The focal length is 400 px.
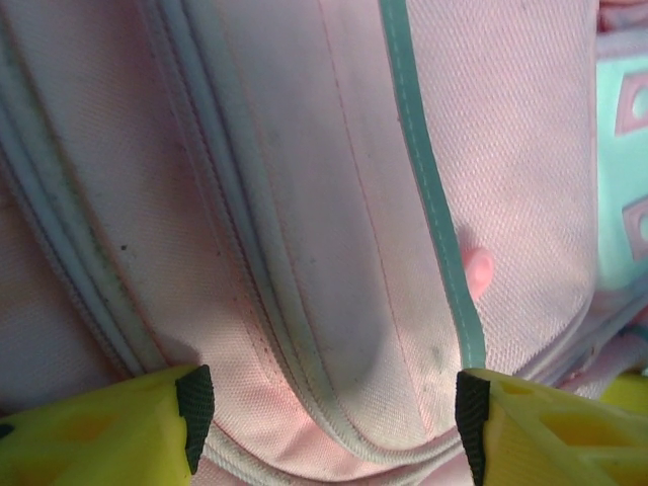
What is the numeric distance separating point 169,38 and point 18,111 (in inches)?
1.14

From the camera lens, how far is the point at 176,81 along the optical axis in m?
0.071

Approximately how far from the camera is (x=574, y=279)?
147 mm

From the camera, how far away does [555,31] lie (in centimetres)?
11.7

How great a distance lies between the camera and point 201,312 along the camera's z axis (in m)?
0.090

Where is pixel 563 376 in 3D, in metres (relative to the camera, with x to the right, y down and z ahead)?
(0.104, 0.058, 0.170)

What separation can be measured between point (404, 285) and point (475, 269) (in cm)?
3.2

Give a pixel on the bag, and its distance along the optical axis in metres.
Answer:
(334, 203), 0.089 metres

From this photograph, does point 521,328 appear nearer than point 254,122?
No

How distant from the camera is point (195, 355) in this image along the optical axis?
9.2 centimetres

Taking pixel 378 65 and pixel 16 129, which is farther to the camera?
pixel 378 65

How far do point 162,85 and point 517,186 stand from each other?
4.18 inches

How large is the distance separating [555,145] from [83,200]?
0.448 ft

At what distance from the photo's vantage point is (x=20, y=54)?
0.066 meters

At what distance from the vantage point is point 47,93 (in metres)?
0.069

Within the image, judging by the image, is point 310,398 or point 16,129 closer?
point 16,129

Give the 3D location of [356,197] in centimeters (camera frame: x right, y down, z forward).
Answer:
(0.8, -1.0, 9.2)

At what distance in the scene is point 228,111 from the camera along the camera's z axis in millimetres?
73
